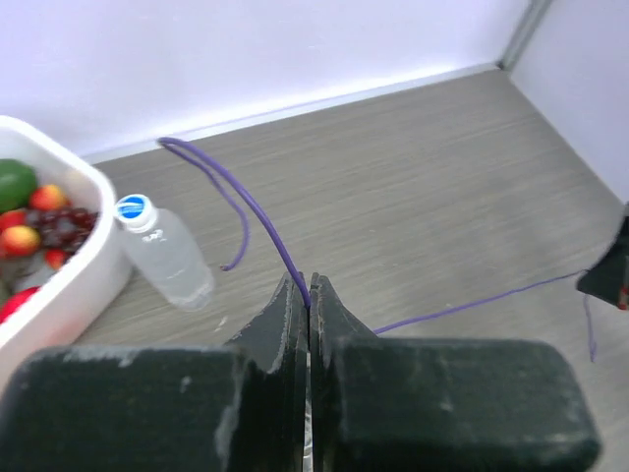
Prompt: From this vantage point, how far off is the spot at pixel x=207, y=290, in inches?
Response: about 19.6 in

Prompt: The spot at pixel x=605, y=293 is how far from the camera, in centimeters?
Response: about 38.5 cm

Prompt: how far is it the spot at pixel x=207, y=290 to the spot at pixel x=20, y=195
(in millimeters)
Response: about 271 mm

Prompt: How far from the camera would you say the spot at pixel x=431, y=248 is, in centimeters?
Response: about 57.5 cm

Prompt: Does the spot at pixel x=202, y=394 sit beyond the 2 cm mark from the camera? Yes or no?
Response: yes

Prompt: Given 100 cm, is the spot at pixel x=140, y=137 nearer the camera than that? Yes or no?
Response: yes

